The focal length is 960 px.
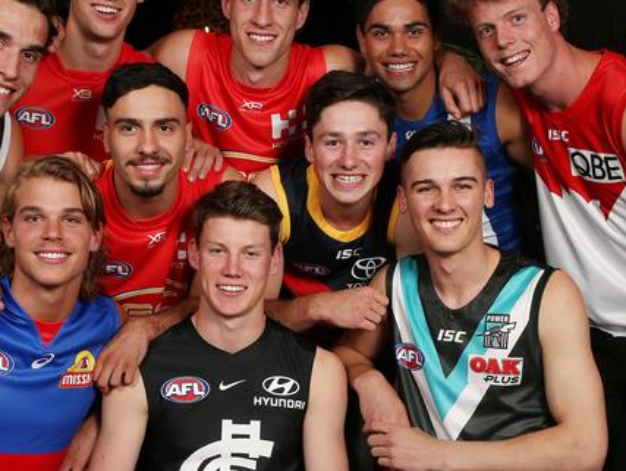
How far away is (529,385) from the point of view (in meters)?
2.49

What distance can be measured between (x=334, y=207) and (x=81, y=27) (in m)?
1.14

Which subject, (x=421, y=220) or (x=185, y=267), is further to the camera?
(x=185, y=267)

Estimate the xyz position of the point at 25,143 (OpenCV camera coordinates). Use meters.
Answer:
(-1.00, -0.32, 3.30)

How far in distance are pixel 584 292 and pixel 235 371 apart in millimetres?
1127

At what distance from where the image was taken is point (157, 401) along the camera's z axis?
244 centimetres

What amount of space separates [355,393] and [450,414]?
1.31 feet

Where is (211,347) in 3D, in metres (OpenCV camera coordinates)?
(-0.27, 0.30, 2.52)

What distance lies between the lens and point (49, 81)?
130 inches

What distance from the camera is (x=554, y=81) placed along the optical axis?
2.84 m

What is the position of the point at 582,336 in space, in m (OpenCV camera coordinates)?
(0.68, 0.25, 2.46)

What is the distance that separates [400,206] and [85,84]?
1.25 meters

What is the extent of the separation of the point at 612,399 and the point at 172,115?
5.16 ft

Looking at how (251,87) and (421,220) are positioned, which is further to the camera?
(251,87)

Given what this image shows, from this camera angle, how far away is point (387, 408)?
2476mm

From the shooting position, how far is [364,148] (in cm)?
289

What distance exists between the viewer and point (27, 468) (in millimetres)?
2487

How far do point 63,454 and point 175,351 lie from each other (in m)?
0.42

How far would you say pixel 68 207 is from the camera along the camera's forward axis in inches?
101

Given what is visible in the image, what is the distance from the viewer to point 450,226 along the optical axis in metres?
2.52

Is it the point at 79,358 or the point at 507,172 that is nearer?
the point at 79,358
